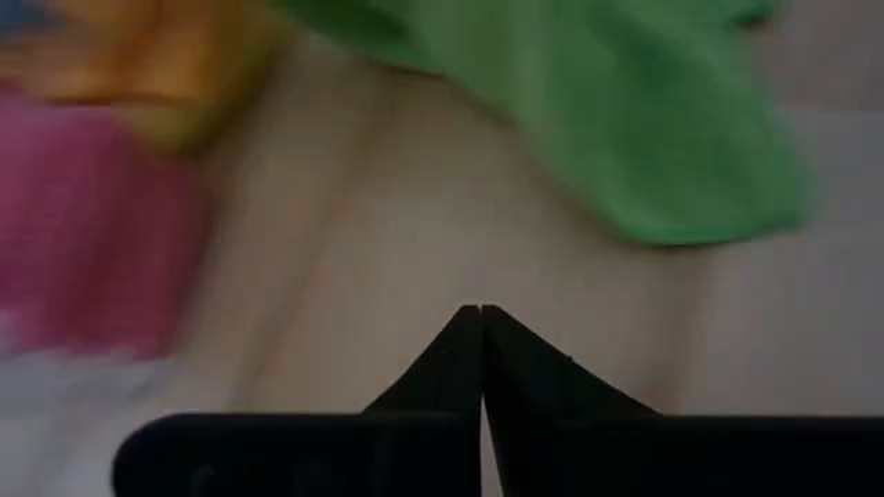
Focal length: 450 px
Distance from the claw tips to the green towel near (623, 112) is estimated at seven centimetres.
